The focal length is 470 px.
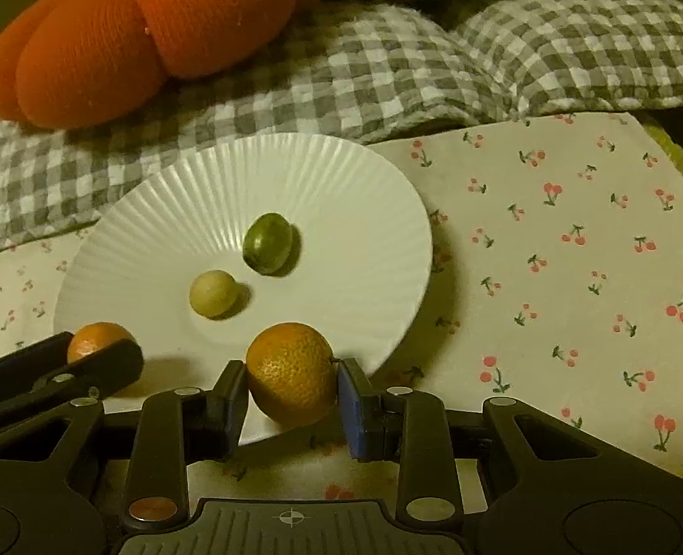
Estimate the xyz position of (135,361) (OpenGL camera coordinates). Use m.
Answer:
(-0.082, -0.035, -0.176)

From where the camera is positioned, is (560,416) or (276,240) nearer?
(560,416)

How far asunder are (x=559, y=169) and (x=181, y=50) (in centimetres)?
26.9

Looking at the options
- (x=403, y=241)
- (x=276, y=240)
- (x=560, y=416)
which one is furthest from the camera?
(x=276, y=240)

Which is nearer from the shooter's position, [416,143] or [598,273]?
[598,273]

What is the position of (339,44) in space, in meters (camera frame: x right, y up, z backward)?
(0.002, 0.193, -0.360)

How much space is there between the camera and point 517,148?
11.34 inches

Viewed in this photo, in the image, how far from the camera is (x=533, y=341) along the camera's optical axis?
0.717ft

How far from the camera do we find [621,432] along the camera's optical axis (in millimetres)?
179

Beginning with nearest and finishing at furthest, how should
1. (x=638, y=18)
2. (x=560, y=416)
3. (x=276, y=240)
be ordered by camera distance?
(x=560, y=416) → (x=276, y=240) → (x=638, y=18)

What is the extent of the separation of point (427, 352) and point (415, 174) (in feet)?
0.399

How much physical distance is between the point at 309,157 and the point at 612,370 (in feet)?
0.697

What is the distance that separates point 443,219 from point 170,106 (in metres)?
0.230

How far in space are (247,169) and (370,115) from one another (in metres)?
0.093

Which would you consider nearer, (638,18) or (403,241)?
(403,241)

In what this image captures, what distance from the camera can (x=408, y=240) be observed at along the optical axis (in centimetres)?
23.0

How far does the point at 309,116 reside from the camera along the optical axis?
1.060 ft

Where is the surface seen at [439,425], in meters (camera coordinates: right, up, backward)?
(0.019, -0.028, -0.085)

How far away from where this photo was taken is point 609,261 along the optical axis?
0.234 meters

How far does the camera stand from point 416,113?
29.9cm

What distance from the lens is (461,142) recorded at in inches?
11.65

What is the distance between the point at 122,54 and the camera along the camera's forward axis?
0.917 feet

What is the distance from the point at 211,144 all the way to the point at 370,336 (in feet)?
0.667
